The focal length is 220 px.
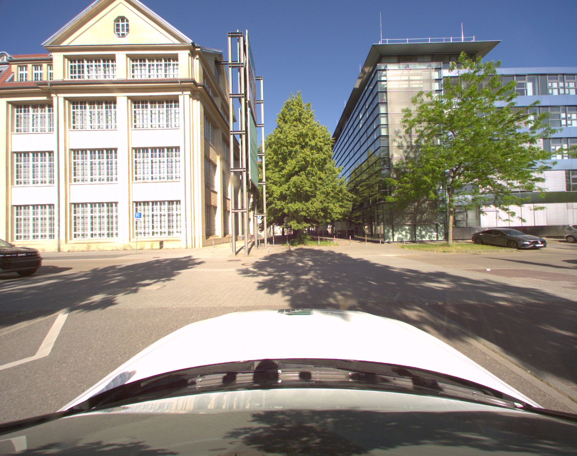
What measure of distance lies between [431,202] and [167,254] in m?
23.7

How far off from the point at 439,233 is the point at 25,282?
27.3 m

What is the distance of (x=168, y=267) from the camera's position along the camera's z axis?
32.7 feet

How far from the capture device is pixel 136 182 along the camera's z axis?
830 inches

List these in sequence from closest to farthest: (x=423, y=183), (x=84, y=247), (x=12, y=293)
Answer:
(x=12, y=293) < (x=423, y=183) < (x=84, y=247)

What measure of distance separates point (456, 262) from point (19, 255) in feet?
58.6

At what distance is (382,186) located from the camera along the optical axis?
83.8ft

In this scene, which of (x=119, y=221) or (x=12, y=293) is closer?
(x=12, y=293)

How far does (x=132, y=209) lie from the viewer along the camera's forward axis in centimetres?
2106

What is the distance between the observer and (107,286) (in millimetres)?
6305

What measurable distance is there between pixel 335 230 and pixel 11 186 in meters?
39.6

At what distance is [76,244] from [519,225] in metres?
43.3

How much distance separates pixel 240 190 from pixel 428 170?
3157cm

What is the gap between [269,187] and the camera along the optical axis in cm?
1902

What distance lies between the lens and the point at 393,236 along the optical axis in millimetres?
21090

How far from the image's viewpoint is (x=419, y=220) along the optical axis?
68.5 feet

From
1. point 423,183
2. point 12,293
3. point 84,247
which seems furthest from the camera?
point 84,247

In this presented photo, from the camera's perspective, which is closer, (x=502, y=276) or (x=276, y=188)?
(x=502, y=276)

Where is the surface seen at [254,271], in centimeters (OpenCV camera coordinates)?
(-150, 173, 847)

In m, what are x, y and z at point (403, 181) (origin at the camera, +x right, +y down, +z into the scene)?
(9.24, -3.69, 17.90)

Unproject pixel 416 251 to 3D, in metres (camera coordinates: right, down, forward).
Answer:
(8.80, 1.74, 15.34)

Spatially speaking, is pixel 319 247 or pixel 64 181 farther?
pixel 64 181

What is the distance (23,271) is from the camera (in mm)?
8670
